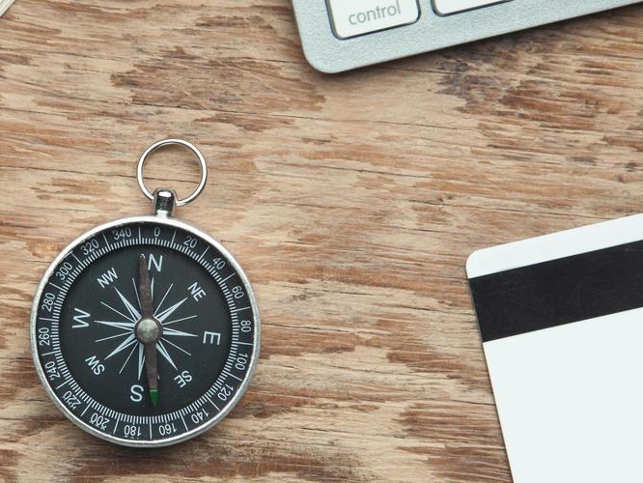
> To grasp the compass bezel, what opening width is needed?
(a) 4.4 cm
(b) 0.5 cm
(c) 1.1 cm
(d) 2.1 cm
a
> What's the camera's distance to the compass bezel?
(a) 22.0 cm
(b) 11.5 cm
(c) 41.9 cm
a
